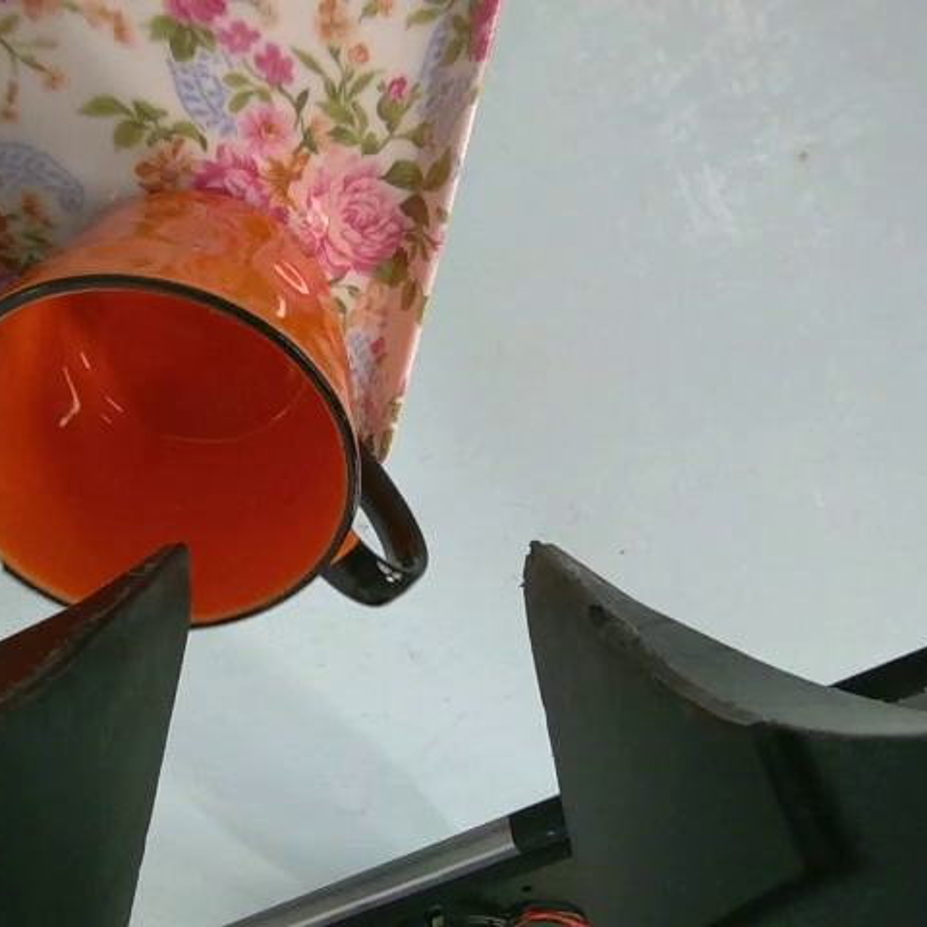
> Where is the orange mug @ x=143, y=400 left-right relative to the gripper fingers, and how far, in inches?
2.7 inches to the left, approximately.
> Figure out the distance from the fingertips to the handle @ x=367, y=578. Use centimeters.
Approximately 4.2 centimeters.
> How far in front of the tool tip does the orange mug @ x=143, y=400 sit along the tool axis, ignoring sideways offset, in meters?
Approx. 0.084 meters.
